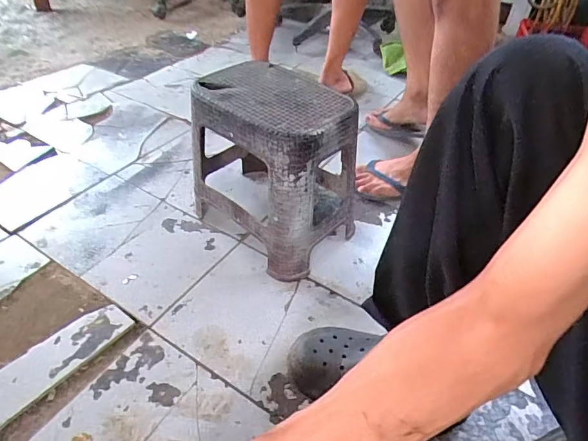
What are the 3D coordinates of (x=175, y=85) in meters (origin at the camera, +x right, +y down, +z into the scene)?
(-0.397, -0.453, 1.398)

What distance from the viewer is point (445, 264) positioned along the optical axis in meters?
0.444

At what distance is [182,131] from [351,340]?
2.594ft

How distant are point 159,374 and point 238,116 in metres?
0.430

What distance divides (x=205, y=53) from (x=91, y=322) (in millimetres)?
1226

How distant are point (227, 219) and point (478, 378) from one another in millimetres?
625

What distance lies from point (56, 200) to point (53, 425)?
548 millimetres

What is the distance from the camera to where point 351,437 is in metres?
0.355

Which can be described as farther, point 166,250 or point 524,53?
point 166,250

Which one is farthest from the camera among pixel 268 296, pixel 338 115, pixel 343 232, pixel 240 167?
pixel 240 167

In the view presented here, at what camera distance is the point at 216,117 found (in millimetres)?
707

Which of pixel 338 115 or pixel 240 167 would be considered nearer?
pixel 338 115

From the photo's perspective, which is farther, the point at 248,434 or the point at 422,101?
the point at 422,101

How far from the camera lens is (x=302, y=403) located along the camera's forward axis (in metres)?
0.631

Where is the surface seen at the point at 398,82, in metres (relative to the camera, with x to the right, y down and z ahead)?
(0.351, -0.464, 1.403)

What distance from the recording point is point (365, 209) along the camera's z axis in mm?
967

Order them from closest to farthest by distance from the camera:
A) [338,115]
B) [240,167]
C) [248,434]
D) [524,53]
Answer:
[524,53]
[248,434]
[338,115]
[240,167]

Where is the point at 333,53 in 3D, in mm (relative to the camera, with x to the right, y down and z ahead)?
(120, -513, 1281)

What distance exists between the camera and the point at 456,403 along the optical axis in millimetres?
320

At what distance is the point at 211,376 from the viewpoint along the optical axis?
2.152 feet

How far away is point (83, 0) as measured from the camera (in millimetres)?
2058

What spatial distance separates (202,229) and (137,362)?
0.310 meters

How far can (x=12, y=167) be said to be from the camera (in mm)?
1035
